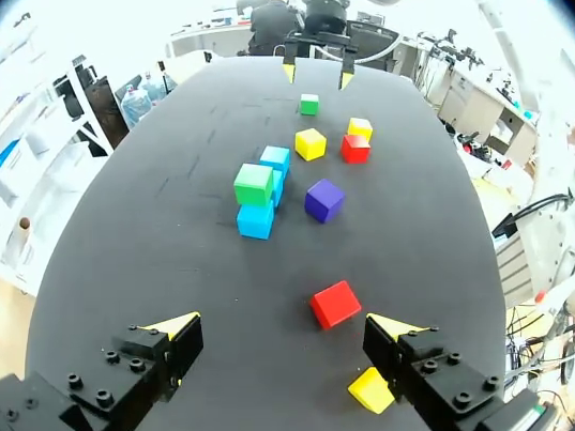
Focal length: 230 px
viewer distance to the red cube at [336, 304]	16.9 centimeters
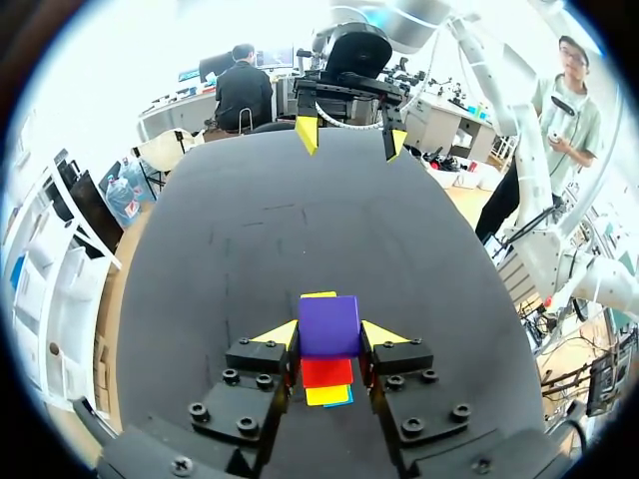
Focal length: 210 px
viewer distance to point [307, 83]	18.8 centimeters
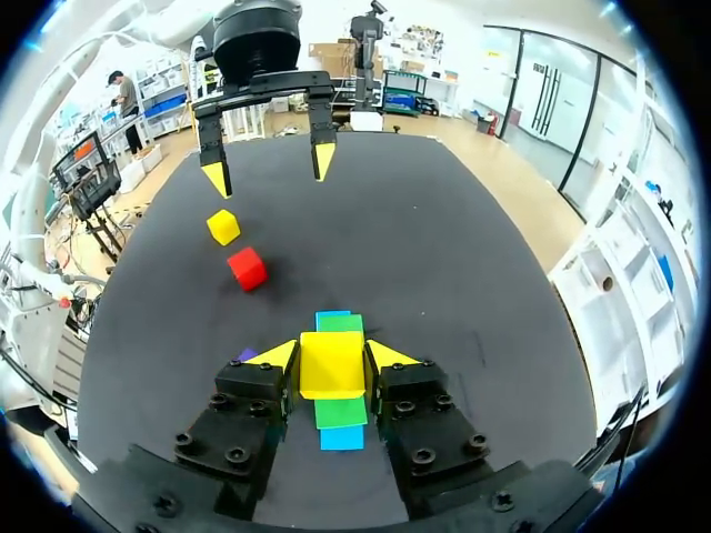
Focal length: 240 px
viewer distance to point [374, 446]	14.4 centimeters
